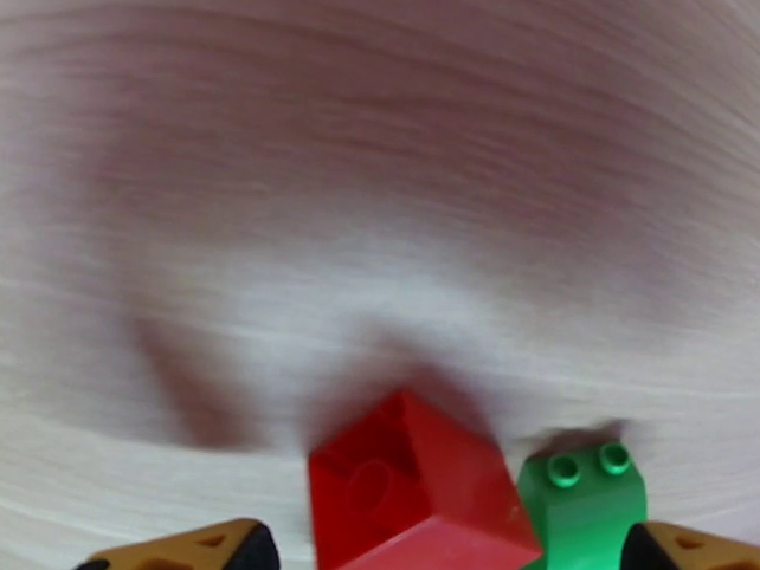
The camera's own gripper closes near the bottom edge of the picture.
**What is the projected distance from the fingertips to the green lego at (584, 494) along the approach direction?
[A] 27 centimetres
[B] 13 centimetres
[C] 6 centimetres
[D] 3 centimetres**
D

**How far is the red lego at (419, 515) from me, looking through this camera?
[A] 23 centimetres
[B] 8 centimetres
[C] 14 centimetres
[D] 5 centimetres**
B

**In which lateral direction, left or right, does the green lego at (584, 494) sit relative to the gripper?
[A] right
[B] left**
A

